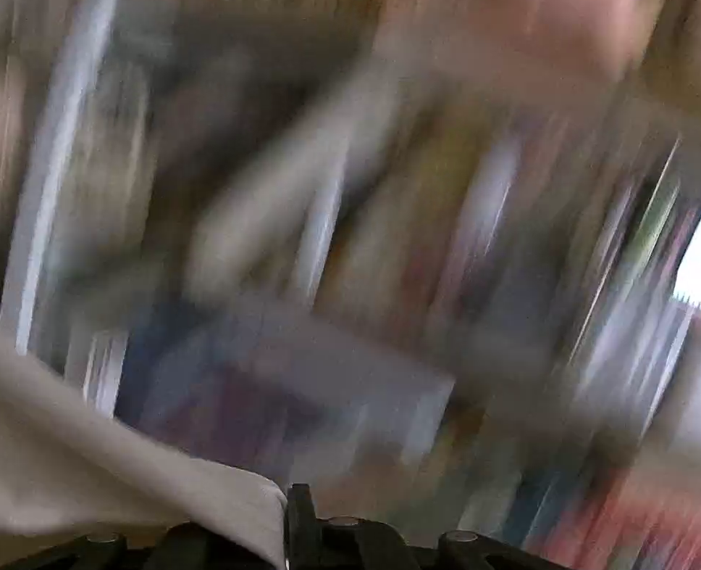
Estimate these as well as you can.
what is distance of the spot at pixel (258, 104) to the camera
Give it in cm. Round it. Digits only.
58
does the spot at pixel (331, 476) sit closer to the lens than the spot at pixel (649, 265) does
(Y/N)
N
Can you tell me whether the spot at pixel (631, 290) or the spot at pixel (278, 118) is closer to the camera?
spot at pixel (631, 290)
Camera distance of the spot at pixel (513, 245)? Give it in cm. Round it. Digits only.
50
